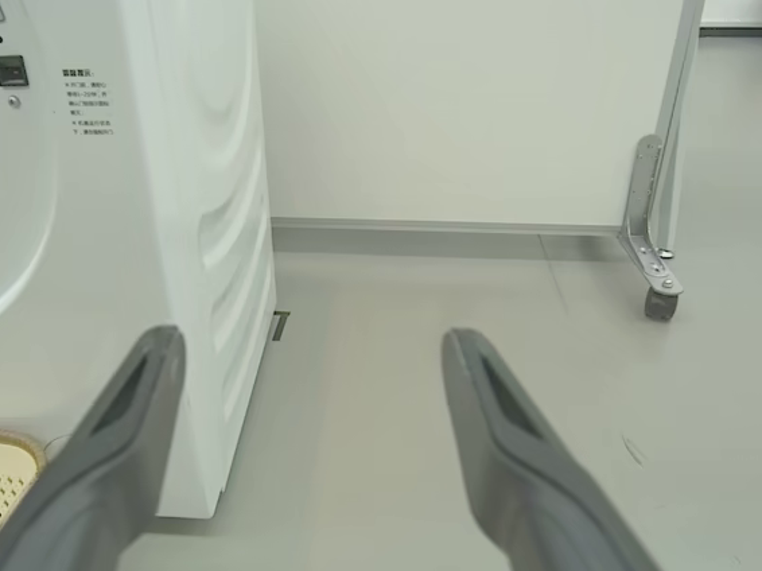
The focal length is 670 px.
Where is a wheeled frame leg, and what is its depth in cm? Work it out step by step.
Position in the image: (649, 257)
Edges: (636, 153), (657, 320)
Size in the image = sqrt((657 - 636)^2 + (320 - 153)^2) = 168 px
Real size ≈ 25.6 cm
Depth = focal length * real size / size in the image = 670 * 25.6 / 168 = 102.1 cm
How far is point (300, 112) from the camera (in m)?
1.01
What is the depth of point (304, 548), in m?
0.67
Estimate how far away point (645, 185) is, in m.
1.01
